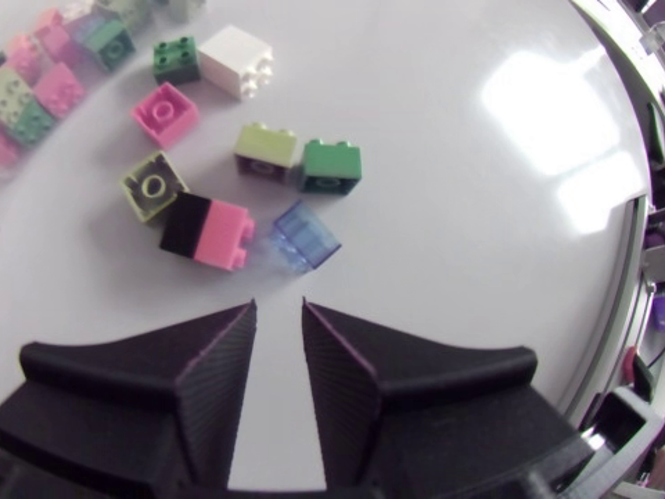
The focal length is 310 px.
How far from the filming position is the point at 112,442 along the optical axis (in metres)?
0.032

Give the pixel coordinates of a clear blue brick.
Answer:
(305, 232)

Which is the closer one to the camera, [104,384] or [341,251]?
[104,384]

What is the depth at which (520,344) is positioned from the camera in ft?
0.699

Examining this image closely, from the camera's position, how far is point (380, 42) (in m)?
0.223

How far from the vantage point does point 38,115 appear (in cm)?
12.8

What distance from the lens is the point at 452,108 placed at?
0.743 feet

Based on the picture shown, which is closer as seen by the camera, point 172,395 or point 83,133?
point 172,395

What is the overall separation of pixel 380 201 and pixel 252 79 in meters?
0.113

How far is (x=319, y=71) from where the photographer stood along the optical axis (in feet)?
0.674

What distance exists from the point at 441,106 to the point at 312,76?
10.5 cm

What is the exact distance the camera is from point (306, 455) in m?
0.168

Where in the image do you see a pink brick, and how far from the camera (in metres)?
(165, 112), 0.163 metres

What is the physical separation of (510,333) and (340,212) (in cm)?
16.3

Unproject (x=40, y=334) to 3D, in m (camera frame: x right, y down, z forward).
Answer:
(-0.191, 0.064, 0.138)

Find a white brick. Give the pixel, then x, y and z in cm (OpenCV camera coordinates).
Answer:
(233, 61), at (-5.7, -11.5, 16.1)

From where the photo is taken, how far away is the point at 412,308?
0.195 metres

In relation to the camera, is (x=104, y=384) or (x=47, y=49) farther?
(x=47, y=49)

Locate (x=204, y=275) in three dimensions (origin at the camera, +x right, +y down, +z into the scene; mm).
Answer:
(-73, 16, 170)

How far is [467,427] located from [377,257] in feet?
0.499

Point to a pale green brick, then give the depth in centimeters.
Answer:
(262,147), 15.6 centimeters

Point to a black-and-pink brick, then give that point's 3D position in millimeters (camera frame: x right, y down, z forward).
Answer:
(205, 228), at (-62, -10, 144)
